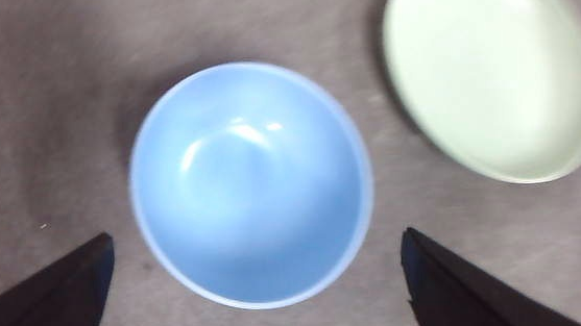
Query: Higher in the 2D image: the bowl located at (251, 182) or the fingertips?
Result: the bowl located at (251, 182)
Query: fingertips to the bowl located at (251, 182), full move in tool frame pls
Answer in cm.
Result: 0.6 centimeters left; 6.9 centimeters down; 17.2 centimeters forward
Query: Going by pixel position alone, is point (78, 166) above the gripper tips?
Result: yep
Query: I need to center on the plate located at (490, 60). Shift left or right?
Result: right
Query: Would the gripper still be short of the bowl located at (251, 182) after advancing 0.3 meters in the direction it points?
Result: nope
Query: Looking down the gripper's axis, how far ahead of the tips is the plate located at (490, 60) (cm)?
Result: 29.0 centimeters
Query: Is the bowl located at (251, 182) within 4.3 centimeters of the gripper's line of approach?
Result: nope
